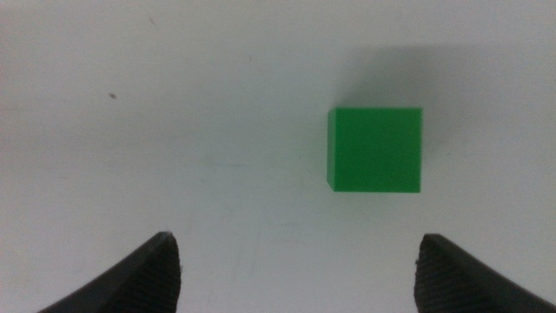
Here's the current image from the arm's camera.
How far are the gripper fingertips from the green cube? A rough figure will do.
5 inches
